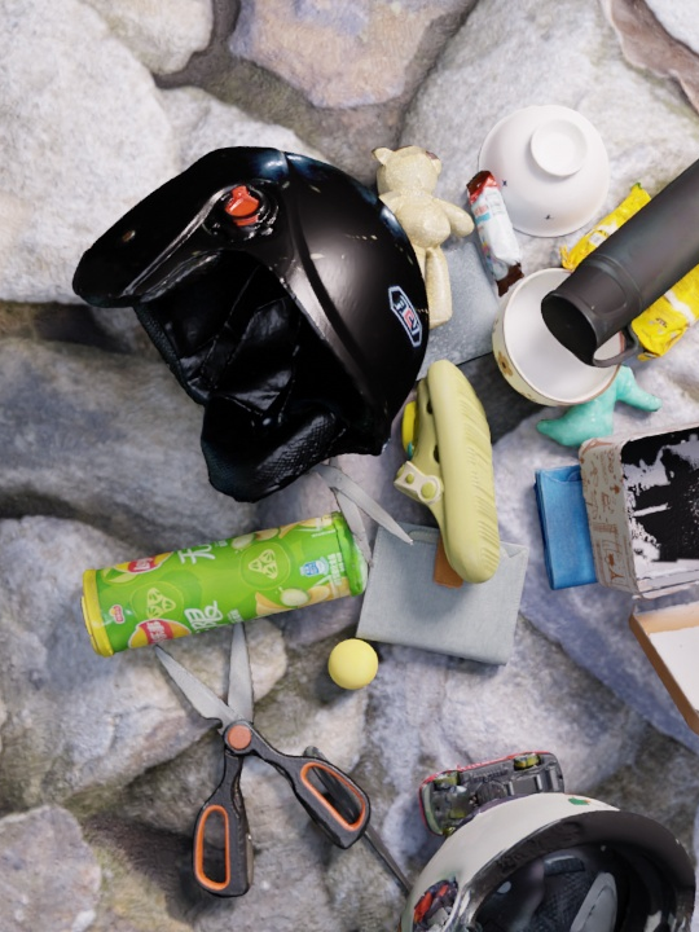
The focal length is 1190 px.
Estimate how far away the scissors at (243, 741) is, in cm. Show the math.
Edge pixels: (158, 645), (226, 897)
Actual span across the line of sight ~ 21.2 cm
Apparent span = sqrt((226 - 158)**2 + (897 - 645)**2) = 261 px
Depth = focal length * actual span / apparent span = 1190 * 21.2 / 261 = 96.7 cm
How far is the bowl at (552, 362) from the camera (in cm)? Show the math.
Edge pixels: (509, 289), (598, 395)
Actual span across the line of sight ~ 11.5 cm
Apparent span = sqrt((598 - 509)**2 + (395 - 289)**2) = 138 px
Depth = focal length * actual span / apparent span = 1190 * 11.5 / 138 = 99.2 cm
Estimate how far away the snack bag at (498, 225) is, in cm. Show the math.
Edge pixels: (477, 172), (511, 285)
Actual span across the line of sight ~ 10.0 cm
Apparent span = sqrt((511 - 477)**2 + (285 - 172)**2) = 118 px
Depth = focal length * actual span / apparent span = 1190 * 10.0 / 118 = 100.8 cm
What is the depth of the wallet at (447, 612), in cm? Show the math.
Edge pixels: (368, 576), (520, 607)
Actual span across the line of sight ~ 12.9 cm
Apparent span = sqrt((520 - 368)**2 + (607 - 576)**2) = 155 px
Depth = focal length * actual span / apparent span = 1190 * 12.9 / 155 = 99.0 cm
